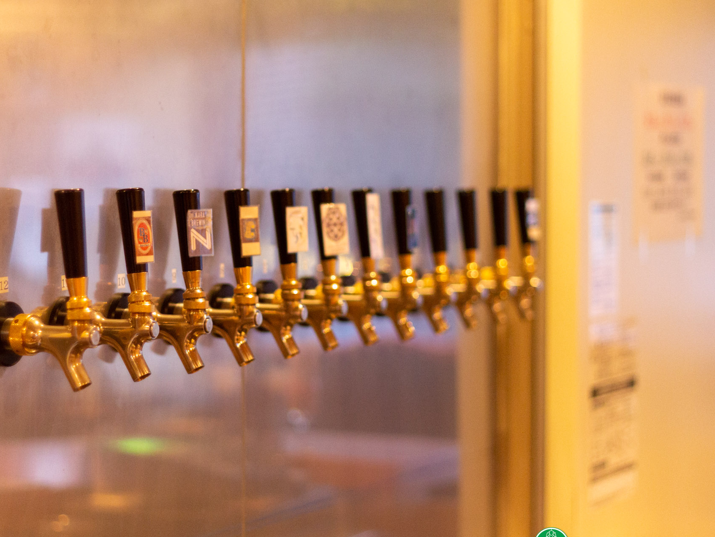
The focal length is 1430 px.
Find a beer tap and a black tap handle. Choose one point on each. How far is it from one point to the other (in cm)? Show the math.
Beer tap: at (34, 325), depth ≈ 124.3 cm
Black tap handle: at (72, 231), depth ≈ 125.0 cm
Difference across the image ≈ 8.8 cm
Depth difference = 125.0 - 124.3 = 0.7 cm
Total distance = √(difference across the image² + depth difference²) = √(8.8² + 0.7²) = 8.8 cm
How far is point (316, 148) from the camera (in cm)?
161.7
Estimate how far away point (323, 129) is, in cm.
162.7
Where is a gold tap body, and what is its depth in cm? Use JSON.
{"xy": [58, 335], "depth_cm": 124.6}
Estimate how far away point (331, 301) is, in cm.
150.1
